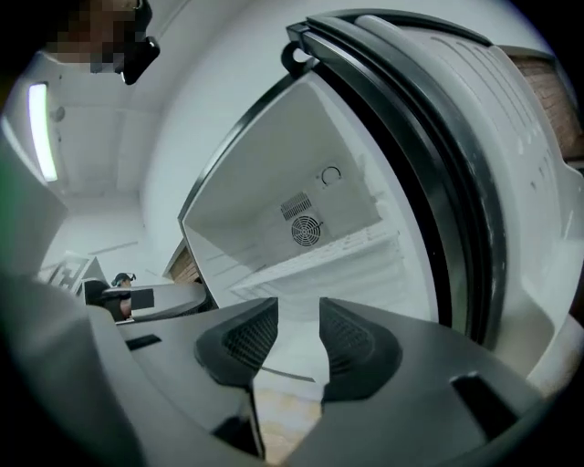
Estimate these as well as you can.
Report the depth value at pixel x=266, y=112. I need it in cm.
12.9 cm
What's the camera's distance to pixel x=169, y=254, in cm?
113.2 cm
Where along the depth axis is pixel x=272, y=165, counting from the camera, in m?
0.235 m
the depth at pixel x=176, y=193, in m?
0.818 m
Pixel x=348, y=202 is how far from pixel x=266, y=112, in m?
0.236 m
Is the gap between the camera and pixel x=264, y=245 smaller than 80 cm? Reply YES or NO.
YES
